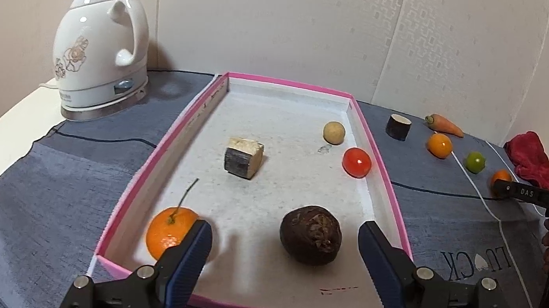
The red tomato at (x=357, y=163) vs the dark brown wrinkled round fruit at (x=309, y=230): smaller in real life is the red tomato.
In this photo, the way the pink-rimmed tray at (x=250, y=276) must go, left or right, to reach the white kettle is left.
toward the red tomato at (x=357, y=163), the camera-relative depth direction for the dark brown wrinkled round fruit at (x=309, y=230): farther
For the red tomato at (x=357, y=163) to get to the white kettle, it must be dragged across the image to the left.
